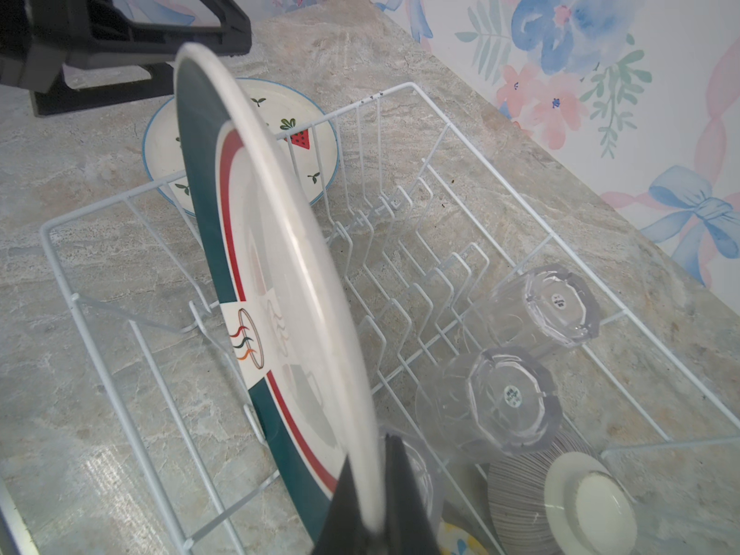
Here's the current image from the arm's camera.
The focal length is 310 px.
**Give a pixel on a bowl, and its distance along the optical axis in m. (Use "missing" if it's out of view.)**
(521, 480), 0.240 metres

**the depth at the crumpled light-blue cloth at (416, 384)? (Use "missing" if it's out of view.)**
missing

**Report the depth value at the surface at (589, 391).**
0.344 metres

